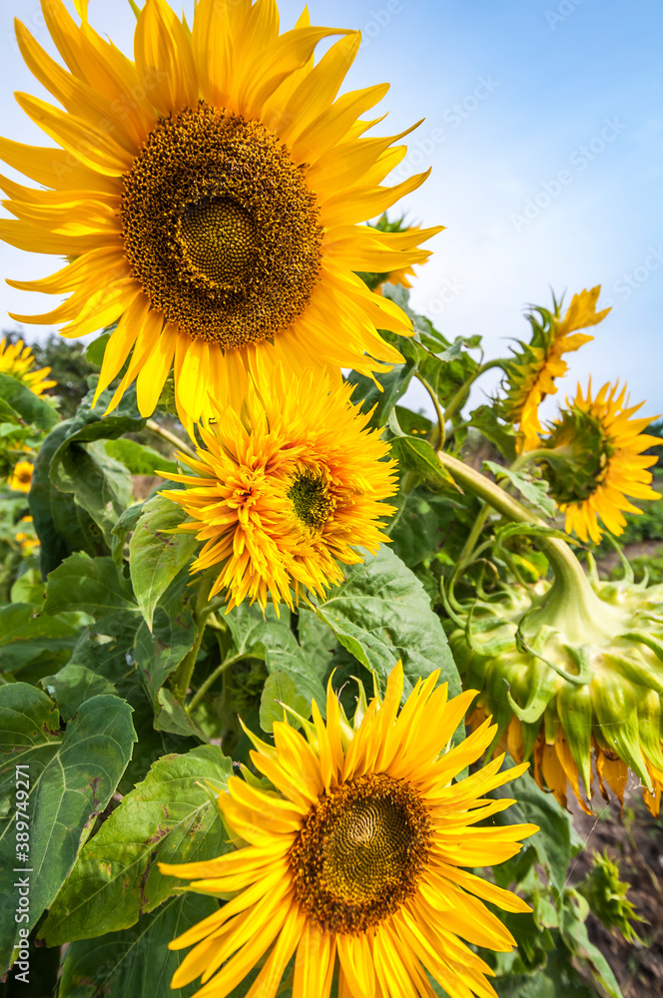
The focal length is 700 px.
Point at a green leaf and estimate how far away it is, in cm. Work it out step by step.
Position in the image: (140, 845)
Endpoints: (54, 945), (224, 755)
Apparent size = √((224 - 54)² + (945 - 755)²) = 255 px
Real size ≈ 12.7 cm
Depth = focal length × real size / apparent size = 700 × 12.7 / 255 = 34.9 cm
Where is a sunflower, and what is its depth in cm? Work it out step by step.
Position in the image: (286, 491)
Endpoints: (212, 595), (351, 385)
Apparent size = √((351 - 212)² + (595 - 385)²) = 252 px
Real size ≈ 12.8 cm
Depth = focal length × real size / apparent size = 700 × 12.8 / 252 = 35.6 cm
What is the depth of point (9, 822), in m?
0.373
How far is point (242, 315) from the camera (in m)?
0.423
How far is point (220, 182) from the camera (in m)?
0.389
